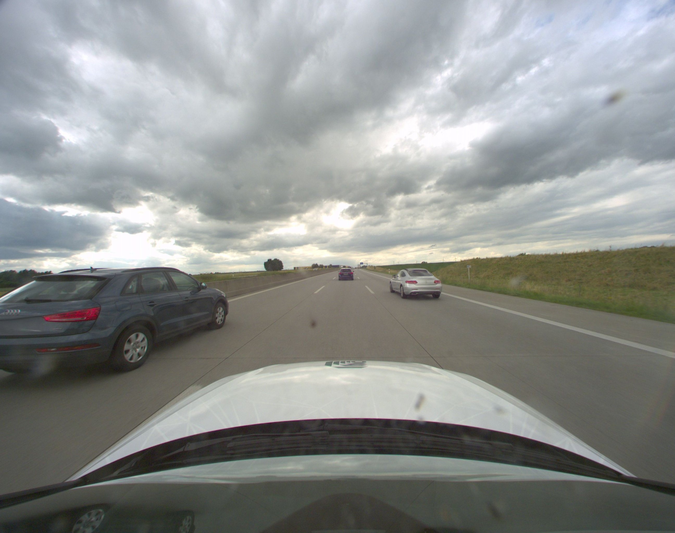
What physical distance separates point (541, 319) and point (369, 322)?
4769 millimetres

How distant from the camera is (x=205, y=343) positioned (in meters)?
5.14

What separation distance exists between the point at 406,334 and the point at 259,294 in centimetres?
1103

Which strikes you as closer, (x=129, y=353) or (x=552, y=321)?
(x=129, y=353)

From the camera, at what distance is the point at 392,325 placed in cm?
647

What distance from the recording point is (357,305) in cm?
1011

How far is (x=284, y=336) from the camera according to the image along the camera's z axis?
18.7 feet

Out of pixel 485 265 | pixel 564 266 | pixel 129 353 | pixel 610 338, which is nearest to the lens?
pixel 129 353

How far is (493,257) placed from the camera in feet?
177

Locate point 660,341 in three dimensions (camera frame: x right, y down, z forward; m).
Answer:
(6.06, 1.44, 4.81)

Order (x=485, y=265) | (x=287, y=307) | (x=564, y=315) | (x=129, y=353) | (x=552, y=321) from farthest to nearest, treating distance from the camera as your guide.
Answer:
1. (x=485, y=265)
2. (x=287, y=307)
3. (x=564, y=315)
4. (x=552, y=321)
5. (x=129, y=353)

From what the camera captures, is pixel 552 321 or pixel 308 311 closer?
pixel 552 321

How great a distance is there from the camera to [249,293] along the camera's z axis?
15619 mm

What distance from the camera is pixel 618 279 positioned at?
24519 millimetres

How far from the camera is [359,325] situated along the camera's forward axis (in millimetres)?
6517

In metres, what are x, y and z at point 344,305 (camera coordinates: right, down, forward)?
(0.07, 1.61, 10.26)

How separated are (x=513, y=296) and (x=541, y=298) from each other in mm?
1204

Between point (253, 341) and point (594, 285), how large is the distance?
105ft

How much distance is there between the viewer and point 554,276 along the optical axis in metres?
31.8

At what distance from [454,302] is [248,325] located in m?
7.82

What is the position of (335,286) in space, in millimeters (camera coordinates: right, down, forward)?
(-537, 1699, 20209)

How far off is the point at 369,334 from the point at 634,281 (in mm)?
30685
